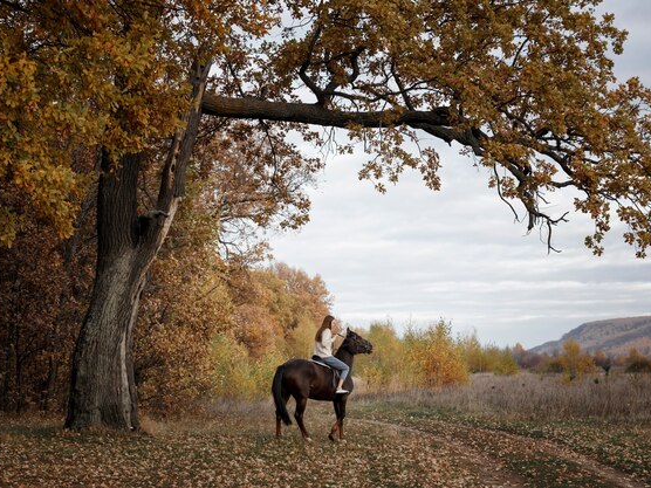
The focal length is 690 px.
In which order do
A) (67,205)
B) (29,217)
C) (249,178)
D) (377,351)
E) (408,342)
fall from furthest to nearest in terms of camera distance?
1. (377,351)
2. (408,342)
3. (249,178)
4. (29,217)
5. (67,205)

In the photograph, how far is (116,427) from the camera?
1529 cm

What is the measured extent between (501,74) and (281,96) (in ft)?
21.9

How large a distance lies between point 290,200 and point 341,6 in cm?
832

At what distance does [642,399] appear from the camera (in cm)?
2402

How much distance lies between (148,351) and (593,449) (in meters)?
14.2

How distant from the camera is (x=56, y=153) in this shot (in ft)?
37.3

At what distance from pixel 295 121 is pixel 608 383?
60.8ft

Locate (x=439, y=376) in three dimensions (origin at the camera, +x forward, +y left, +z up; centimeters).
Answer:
(3973, -663, -769)

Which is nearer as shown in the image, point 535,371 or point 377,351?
point 377,351

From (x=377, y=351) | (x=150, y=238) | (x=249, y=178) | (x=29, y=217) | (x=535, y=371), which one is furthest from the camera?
(x=535, y=371)

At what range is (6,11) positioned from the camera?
13.7 m

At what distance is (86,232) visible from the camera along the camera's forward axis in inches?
909

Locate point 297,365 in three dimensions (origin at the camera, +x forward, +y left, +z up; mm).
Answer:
(15823, 635, -2811)

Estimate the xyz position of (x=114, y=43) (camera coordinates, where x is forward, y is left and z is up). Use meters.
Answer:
(10.91, 3.35, 3.17)

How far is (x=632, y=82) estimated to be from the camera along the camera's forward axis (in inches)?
676

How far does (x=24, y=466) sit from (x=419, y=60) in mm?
11380

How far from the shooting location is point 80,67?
11.2 m

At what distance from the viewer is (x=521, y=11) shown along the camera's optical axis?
16250 millimetres

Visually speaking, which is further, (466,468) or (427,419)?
(427,419)

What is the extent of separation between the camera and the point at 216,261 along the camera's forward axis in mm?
24681

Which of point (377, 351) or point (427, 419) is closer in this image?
point (427, 419)

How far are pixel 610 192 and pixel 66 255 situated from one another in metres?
16.5
